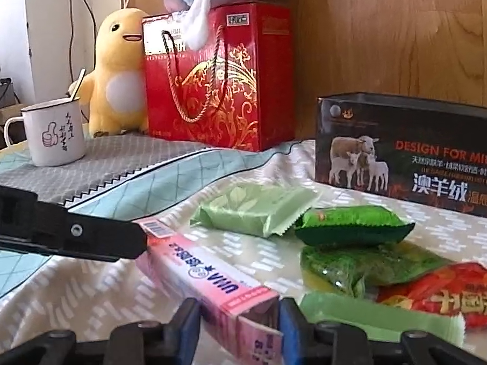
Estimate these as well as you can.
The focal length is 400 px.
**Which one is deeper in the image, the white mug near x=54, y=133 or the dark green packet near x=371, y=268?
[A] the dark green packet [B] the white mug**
B

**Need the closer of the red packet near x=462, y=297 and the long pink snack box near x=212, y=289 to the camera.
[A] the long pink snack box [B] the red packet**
A

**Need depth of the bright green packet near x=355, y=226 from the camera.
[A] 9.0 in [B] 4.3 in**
A

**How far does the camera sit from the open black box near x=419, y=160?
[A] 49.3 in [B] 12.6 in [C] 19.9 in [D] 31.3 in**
B

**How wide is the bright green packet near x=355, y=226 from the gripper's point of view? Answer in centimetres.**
2.5 cm

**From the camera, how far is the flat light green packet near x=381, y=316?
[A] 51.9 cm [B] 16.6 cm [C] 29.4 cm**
B

